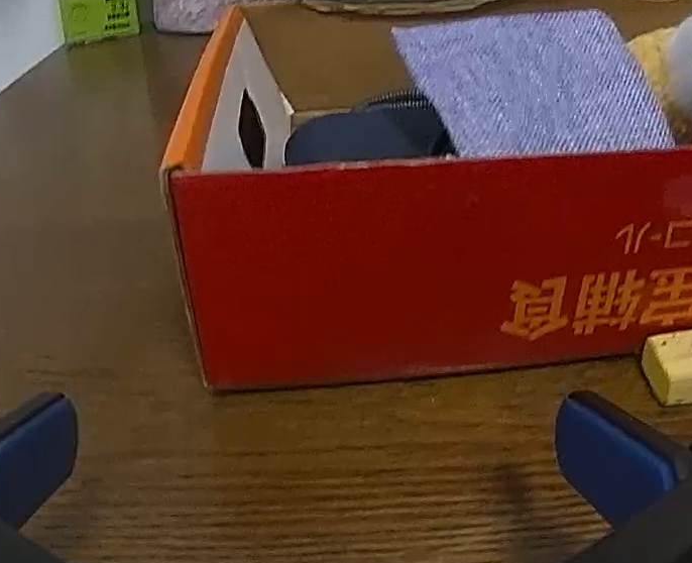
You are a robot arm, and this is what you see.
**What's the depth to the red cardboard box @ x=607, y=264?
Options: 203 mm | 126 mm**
203 mm

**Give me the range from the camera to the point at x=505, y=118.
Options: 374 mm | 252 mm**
252 mm

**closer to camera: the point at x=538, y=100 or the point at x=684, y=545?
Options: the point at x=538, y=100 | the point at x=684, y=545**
the point at x=684, y=545

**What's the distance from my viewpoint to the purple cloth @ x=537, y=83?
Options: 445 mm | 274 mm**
274 mm

